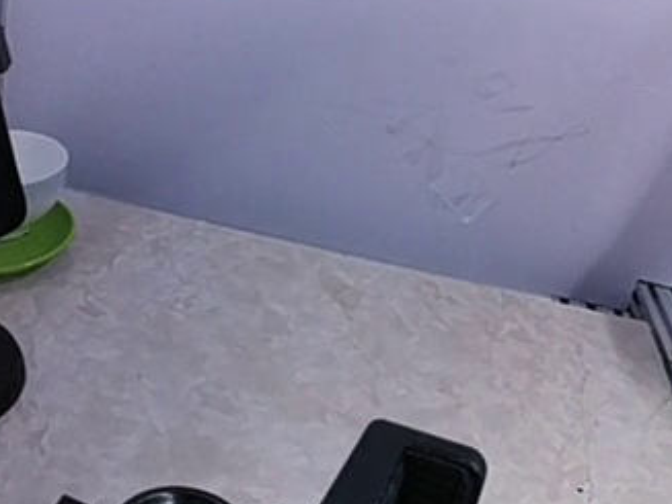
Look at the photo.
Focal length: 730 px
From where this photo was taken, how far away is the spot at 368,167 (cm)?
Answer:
71.9
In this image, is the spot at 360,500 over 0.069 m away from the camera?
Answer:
Yes
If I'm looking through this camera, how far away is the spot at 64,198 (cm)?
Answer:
67.5
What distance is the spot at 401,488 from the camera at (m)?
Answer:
0.132
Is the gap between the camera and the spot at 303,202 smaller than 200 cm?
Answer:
Yes
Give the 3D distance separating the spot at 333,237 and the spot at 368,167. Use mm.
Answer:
86
